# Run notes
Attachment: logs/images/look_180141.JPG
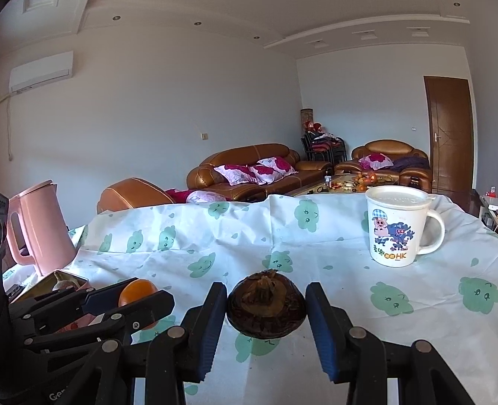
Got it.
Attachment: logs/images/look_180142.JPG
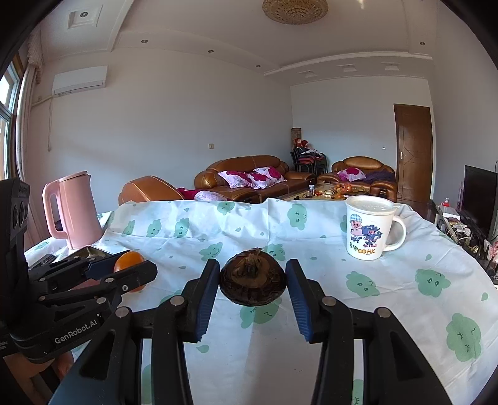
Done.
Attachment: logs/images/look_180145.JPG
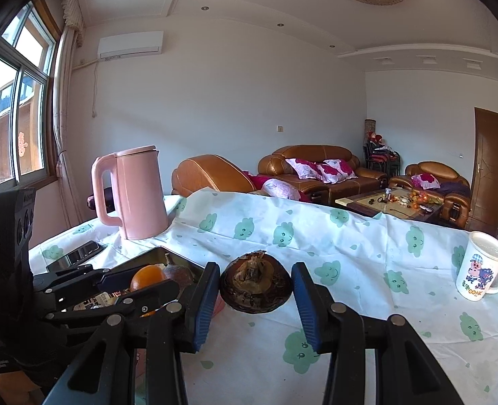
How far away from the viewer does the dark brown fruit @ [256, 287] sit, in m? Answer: 0.11
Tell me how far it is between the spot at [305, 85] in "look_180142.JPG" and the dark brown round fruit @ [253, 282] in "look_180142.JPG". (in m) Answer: 5.22
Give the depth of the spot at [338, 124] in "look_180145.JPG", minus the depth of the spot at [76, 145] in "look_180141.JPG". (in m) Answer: 1.64
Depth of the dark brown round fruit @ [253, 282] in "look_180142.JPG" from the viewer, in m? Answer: 0.11
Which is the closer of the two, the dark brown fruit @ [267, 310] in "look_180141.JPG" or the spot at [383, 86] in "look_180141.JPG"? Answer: dark brown fruit @ [267, 310] in "look_180141.JPG"
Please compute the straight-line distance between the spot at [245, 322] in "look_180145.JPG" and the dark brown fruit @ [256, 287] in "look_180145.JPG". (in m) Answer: 0.16
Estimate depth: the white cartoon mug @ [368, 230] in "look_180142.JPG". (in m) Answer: 0.27
